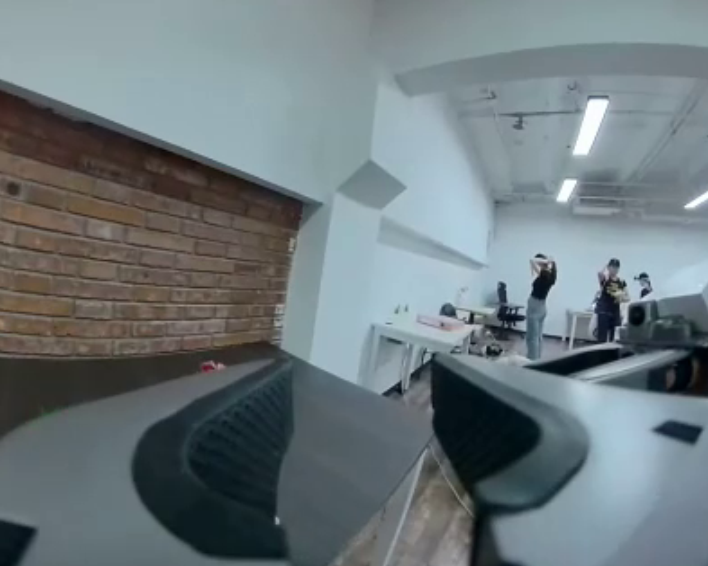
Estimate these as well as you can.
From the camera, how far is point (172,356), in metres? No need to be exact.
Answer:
0.8
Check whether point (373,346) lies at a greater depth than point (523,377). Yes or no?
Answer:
Yes
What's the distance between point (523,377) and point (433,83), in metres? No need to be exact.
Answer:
1.5
